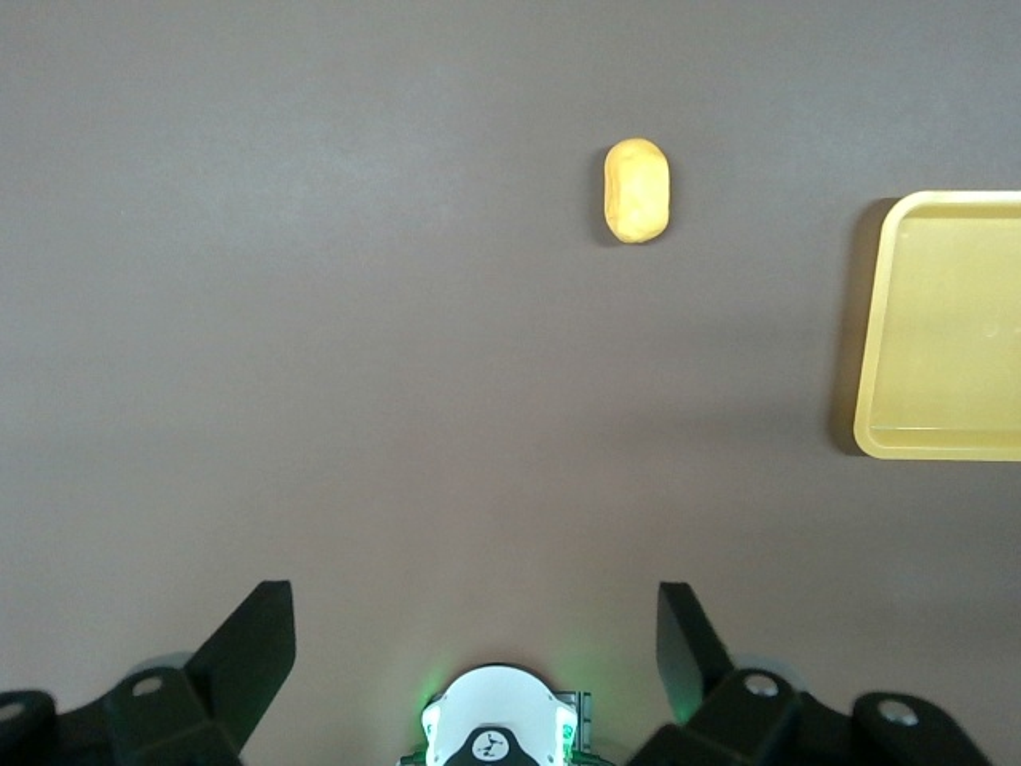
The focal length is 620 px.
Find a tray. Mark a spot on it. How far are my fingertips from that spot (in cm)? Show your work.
Where the fingertips would meet: pixel (476, 623), depth ≈ 16.4 cm
Tray: pixel (942, 366), depth ≈ 62.4 cm
Forward = object depth − fingertip depth = 62.4 − 16.4 = 46.0 cm
Right of the fingertips ≈ 44.5 cm
Down from the fingertips ≈ -8.6 cm
Total distance = √(forward² + right² + down²) = √(46.0² + 44.5² + (-8.6)²) = 64.6 cm
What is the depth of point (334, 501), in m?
0.697
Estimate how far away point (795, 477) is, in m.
0.658
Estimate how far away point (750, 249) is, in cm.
60.8
